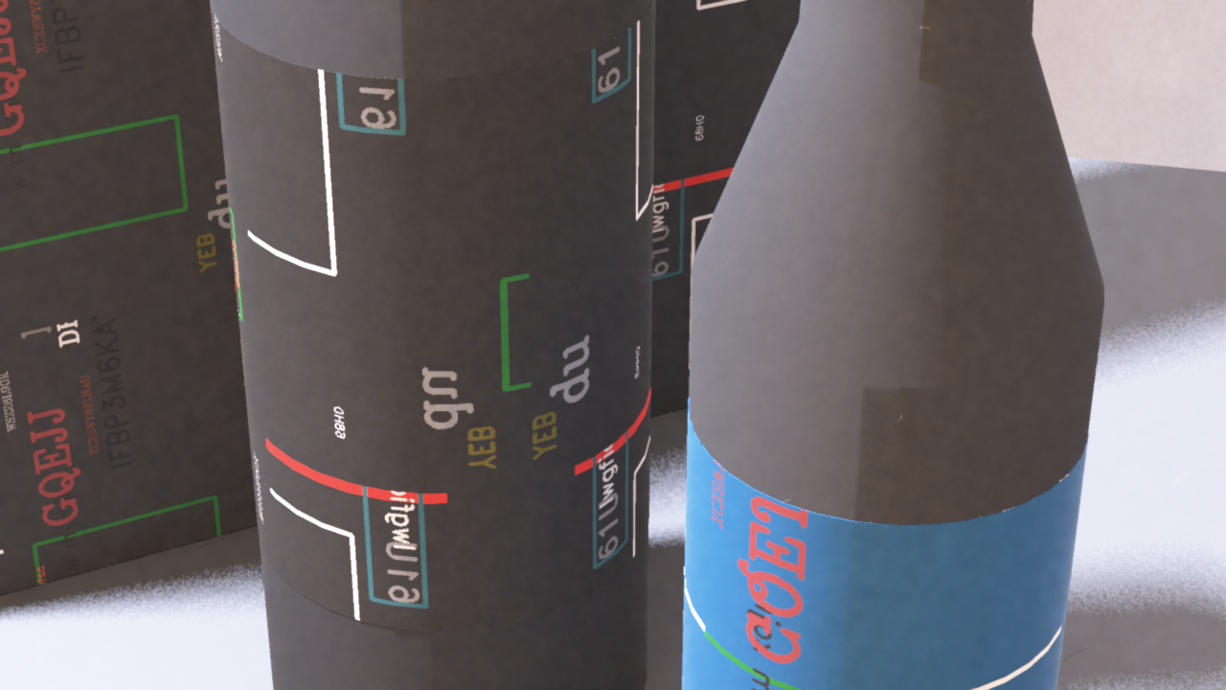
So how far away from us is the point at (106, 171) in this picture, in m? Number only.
0.478

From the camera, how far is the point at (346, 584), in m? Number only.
0.440

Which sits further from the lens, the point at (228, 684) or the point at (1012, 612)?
point at (228, 684)

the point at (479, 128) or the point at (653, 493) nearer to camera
point at (479, 128)

